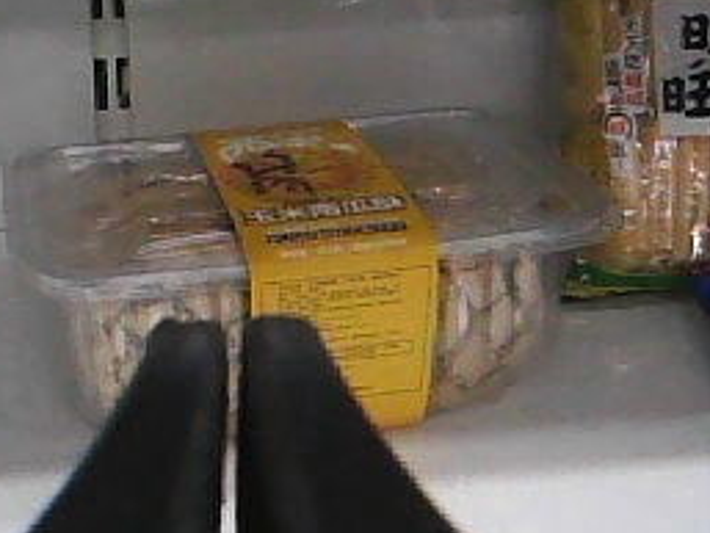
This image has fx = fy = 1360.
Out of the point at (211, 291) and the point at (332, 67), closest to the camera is the point at (211, 291).
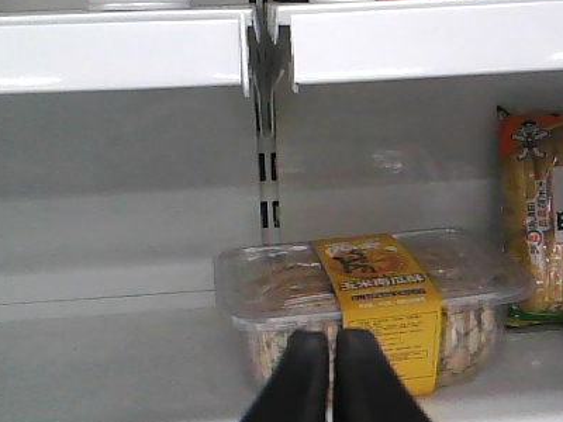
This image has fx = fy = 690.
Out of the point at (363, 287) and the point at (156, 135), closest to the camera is the point at (363, 287).
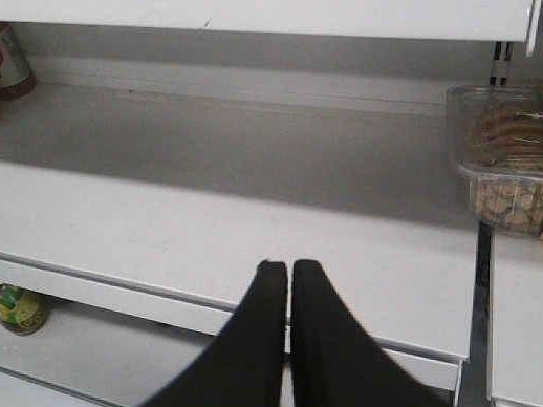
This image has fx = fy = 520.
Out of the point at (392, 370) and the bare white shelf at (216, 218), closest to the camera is the point at (392, 370).
